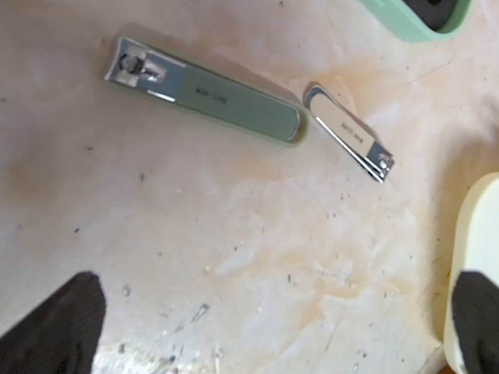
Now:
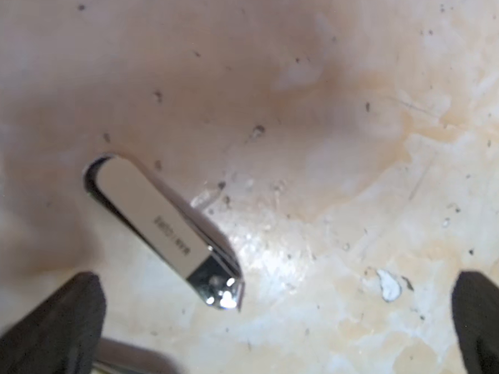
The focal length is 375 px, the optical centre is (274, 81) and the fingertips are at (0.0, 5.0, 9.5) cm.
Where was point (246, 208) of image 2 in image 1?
out of view
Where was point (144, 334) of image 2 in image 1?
out of view
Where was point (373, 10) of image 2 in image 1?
[291, 204]
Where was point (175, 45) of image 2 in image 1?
[143, 249]
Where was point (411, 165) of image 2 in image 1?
[325, 321]
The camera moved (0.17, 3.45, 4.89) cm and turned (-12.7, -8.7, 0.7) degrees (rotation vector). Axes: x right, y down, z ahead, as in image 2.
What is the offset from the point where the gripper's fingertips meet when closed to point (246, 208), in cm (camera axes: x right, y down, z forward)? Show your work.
Same point in image 1: out of view, so can't triangulate
Estimated depth ≈ 11.6 cm
Right of the camera ≈ -0.9 cm
Down from the camera ≈ 3.7 cm
Offset = (right, down, depth) − fingertips = (-0.9, 3.7, 11.6) − (0.0, 5.0, 9.5) = (-0.9, -1.3, 2.1) cm
Would closing now pinch that exact spot? no
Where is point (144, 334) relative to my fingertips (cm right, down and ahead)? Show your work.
Same point in image 1: out of view, so can't triangulate
Estimated depth ≈ 11.3 cm
Right of the camera ≈ -3.9 cm
Down from the camera ≈ 7.2 cm
Offset = (right, down, depth) − fingertips = (-3.9, 7.2, 11.3) − (0.0, 5.0, 9.5) = (-3.9, 2.2, 1.8) cm
Would closing now pinch that exact spot? no
